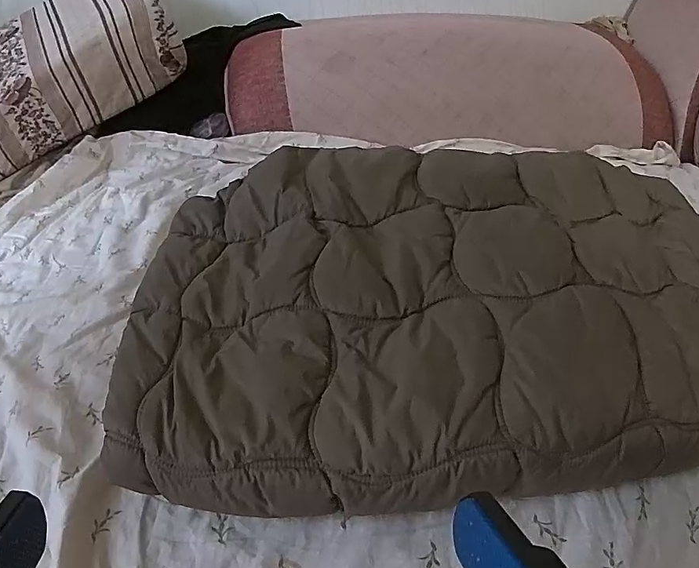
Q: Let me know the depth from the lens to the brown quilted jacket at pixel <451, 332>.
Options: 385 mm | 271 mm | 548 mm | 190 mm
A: 271 mm
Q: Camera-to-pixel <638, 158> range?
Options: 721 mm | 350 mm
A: 721 mm
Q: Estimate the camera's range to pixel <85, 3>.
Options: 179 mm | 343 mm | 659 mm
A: 659 mm
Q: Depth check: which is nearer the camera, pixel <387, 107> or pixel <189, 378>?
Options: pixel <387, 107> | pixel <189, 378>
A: pixel <189, 378>
